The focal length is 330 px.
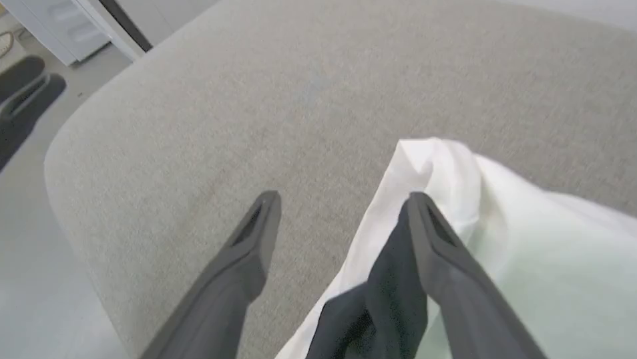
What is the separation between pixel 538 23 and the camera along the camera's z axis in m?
0.291

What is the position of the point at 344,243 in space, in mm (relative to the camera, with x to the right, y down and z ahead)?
(16, 41, 214)

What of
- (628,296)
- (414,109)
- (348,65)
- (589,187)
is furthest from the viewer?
(348,65)

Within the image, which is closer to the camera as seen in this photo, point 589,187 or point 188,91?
point 589,187

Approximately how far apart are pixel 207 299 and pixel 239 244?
17 mm

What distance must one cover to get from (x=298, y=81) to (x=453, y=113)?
0.150m

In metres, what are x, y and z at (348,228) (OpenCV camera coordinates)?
(0.019, 0.033, 0.218)

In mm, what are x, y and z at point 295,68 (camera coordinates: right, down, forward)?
(-24, -113, 333)

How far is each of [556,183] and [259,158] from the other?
0.215 meters

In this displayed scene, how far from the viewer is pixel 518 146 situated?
0.711 feet

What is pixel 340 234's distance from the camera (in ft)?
0.718

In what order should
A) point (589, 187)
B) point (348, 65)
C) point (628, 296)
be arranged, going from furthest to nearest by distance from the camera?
point (348, 65) → point (589, 187) → point (628, 296)

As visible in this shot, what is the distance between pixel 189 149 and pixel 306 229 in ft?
0.486

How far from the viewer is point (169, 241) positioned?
264 millimetres

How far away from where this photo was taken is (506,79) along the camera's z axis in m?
0.257

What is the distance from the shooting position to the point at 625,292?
150 mm

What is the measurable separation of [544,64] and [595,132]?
8.2 centimetres

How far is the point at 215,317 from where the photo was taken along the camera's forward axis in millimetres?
73

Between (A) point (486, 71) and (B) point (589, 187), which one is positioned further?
(A) point (486, 71)

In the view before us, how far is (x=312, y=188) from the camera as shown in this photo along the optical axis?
0.244 meters

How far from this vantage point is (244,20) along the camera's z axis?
43.1 centimetres

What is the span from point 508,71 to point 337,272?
219 millimetres
